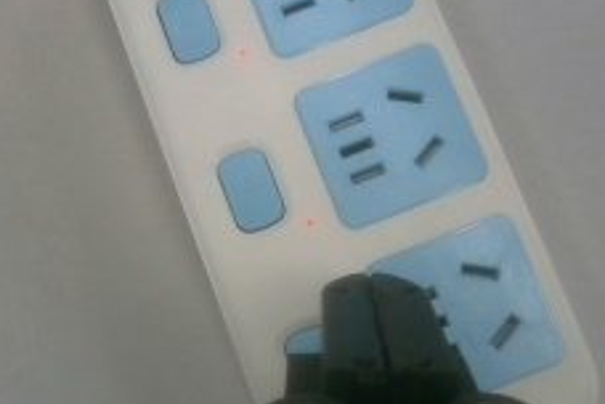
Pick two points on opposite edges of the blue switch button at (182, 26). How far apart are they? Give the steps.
Actual size ≈ 1.1 cm
Endpoints: (164, 33), (210, 17)
Size in the image = √((210 - 164)² + (33 - 17)²) = 49 px
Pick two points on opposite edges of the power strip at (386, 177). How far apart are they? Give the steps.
Actual size ≈ 6.9 cm
Endpoints: (201, 247), (494, 138)
Size in the image = √((494 - 201)² + (247 - 138)²) = 313 px
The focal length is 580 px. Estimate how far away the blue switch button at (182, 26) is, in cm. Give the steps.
Depth = focal length × actual size / size in the image = 580 × 1.1 / 49 = 13.0 cm
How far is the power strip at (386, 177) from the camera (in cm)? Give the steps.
Depth = focal length × actual size / size in the image = 580 × 6.9 / 313 = 12.8 cm
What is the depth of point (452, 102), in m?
0.127
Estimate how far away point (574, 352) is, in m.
0.121
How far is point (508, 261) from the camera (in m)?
0.123
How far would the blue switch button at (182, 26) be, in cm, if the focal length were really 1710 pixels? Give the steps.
Depth = focal length × actual size / size in the image = 1710 × 1.1 / 49 = 38.4 cm
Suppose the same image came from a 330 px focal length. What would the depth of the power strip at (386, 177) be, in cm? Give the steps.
Depth = focal length × actual size / size in the image = 330 × 6.9 / 313 = 7.3 cm
